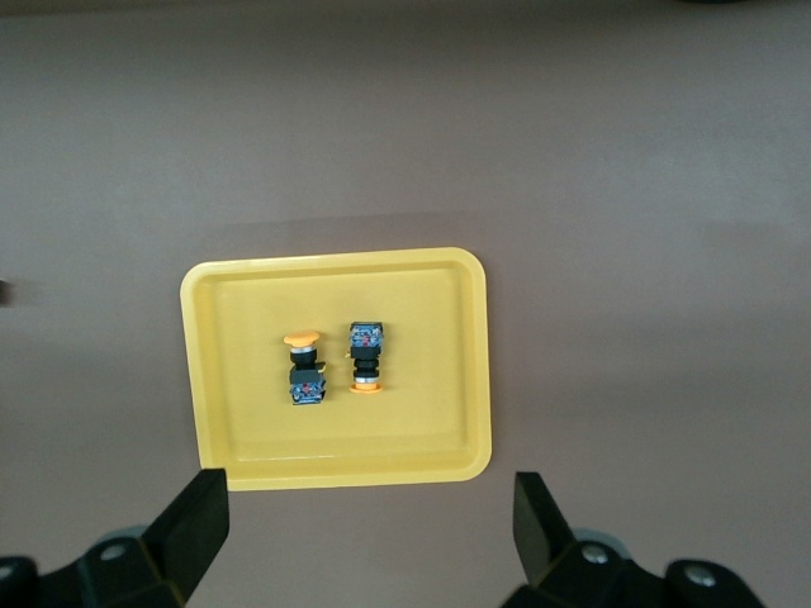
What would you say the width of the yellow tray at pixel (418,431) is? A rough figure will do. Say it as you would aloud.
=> thirty-three centimetres
